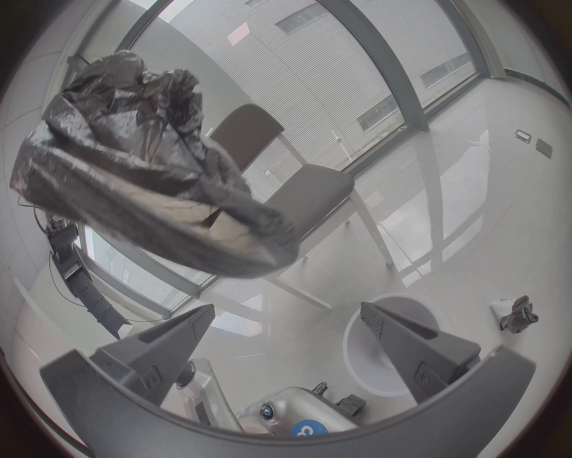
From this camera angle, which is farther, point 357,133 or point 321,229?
point 357,133

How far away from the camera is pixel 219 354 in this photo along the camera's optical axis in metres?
0.903

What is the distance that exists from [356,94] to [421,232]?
3.219 ft

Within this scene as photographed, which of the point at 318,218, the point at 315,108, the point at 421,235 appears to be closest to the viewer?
the point at 318,218

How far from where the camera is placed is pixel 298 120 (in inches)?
35.45

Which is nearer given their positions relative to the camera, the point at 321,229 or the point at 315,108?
the point at 321,229

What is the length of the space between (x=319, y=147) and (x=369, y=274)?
89.3 cm

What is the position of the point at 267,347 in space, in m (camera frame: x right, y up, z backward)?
(-0.102, -0.640, -0.711)

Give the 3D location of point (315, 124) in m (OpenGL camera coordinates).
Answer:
(0.199, 0.716, -0.919)

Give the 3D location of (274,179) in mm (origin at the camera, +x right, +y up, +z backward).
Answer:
(-86, 376, -1138)

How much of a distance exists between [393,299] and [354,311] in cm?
30.0

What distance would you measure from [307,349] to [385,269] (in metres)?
0.484

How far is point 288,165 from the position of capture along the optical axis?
108.1 cm

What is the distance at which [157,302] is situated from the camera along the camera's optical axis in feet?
6.757

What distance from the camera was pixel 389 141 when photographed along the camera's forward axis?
918 mm

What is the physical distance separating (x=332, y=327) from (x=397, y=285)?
0.315m

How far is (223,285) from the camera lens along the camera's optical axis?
1.523 meters

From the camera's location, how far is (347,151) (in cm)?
103.4

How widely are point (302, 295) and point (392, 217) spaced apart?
576mm

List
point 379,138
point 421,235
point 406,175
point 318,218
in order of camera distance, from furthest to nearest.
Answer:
point 379,138 → point 406,175 → point 421,235 → point 318,218

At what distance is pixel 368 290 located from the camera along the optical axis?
566 mm

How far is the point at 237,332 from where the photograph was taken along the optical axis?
94.1 cm

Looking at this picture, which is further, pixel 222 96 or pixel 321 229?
pixel 222 96
